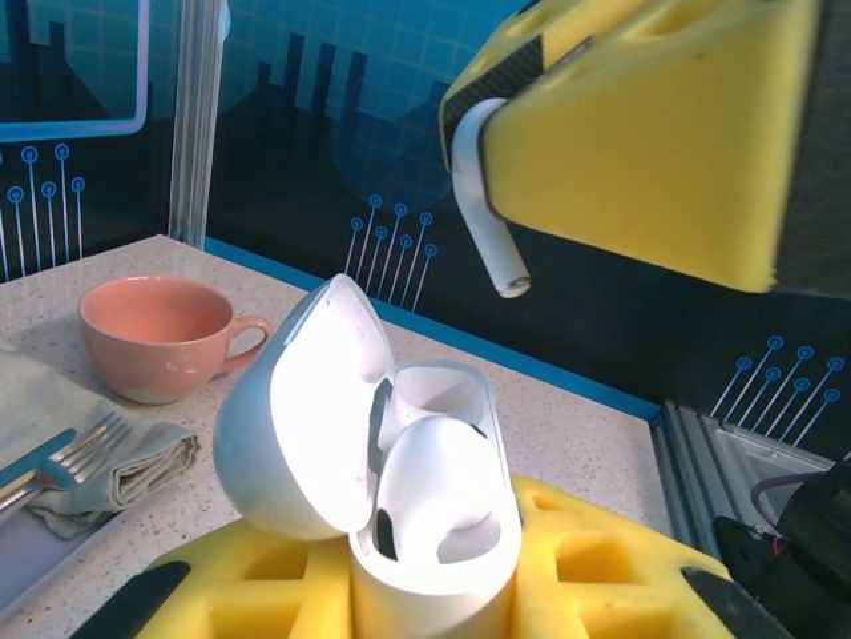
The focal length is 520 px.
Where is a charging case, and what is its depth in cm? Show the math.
Pixel: (314, 416)
Endpoints: (267, 343), (510, 602)
Size in the image = sqrt((510 - 267)^2 + (602 - 343)^2) = 355 px
Actual size: about 4.3 cm
Depth = focal length * actual size / size in the image = 520 * 4.3 / 355 = 6.3 cm
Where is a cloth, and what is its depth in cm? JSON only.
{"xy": [43, 405], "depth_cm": 37.4}
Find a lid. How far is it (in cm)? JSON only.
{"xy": [335, 360], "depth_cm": 7.6}
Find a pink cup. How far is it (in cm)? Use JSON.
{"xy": [157, 332], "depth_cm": 47.2}
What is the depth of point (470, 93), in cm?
8.9
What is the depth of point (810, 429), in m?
0.65
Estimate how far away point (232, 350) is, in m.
0.53
